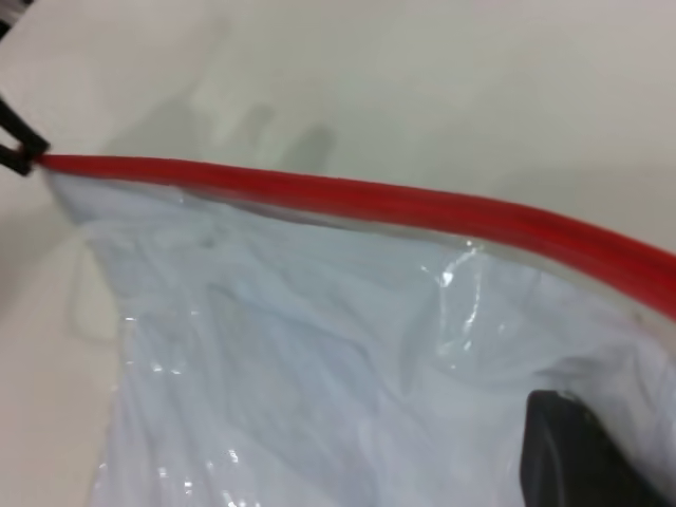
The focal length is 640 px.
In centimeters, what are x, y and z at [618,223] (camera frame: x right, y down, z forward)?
(11.1, -1.4, 25.1)

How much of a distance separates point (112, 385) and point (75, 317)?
7.6 centimetres

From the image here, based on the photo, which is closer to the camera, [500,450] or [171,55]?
[500,450]

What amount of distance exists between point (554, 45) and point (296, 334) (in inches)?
7.15

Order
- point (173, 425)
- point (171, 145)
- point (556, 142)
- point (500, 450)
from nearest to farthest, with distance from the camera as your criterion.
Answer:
1. point (500, 450)
2. point (556, 142)
3. point (173, 425)
4. point (171, 145)

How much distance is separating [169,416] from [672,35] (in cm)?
29.4

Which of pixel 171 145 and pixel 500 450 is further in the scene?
pixel 171 145

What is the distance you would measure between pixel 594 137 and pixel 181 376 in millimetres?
233

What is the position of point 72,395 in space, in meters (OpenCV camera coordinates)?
(-0.160, 0.084, 0.399)

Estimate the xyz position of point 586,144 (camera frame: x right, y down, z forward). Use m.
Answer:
(0.107, -0.048, 0.272)

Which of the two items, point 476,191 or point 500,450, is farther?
point 476,191

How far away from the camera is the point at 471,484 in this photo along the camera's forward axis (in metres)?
0.237

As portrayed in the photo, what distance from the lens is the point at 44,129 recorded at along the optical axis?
0.561 metres

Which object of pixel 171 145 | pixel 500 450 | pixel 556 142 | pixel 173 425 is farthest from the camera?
pixel 171 145

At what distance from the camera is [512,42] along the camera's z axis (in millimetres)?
314

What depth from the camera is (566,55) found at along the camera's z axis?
294 millimetres

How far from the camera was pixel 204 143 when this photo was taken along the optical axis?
42.6cm

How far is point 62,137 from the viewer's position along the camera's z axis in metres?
0.538

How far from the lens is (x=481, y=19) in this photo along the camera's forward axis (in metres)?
0.330

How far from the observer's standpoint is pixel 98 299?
41.6 centimetres

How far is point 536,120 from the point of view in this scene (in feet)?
0.952

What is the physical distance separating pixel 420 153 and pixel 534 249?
8.8cm

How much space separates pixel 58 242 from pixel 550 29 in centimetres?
36.1
